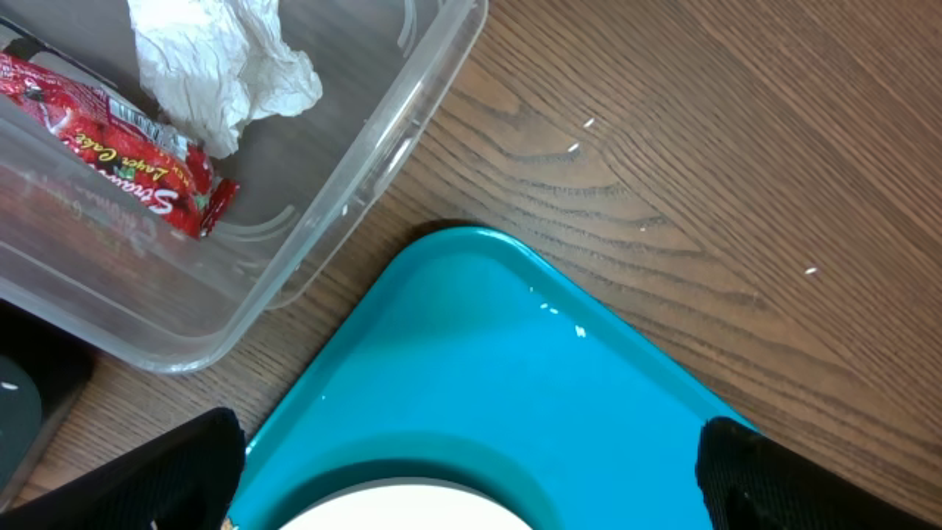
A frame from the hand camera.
<question>In order to align with the red wrapper, should the arm translate left or right?</question>
<answer>left</answer>
<question>For the tool to point directly at the red wrapper, does it move up or down in the camera picture?</question>
<answer>up</answer>
<question>Please tell me the depth of the red wrapper as seen from the camera. Measure in millimetres.</question>
<answer>191</answer>
